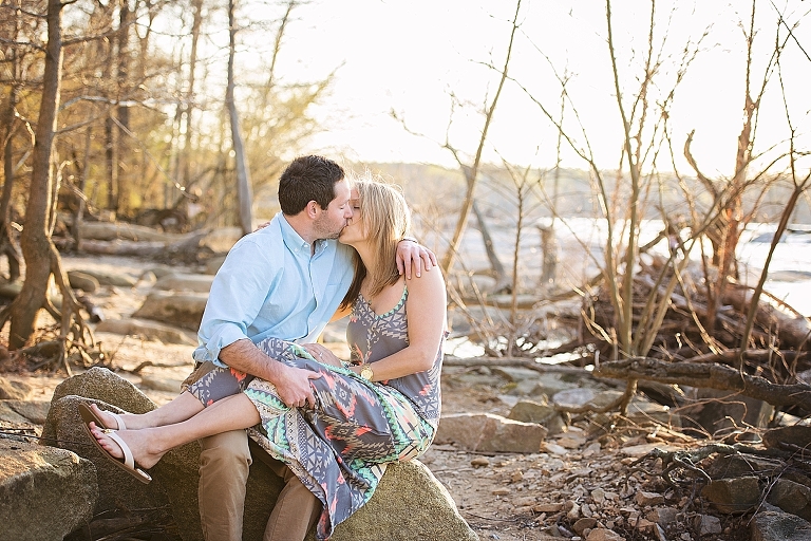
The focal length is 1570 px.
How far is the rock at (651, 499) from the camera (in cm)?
585.0
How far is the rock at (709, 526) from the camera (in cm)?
545.0
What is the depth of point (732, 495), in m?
5.680
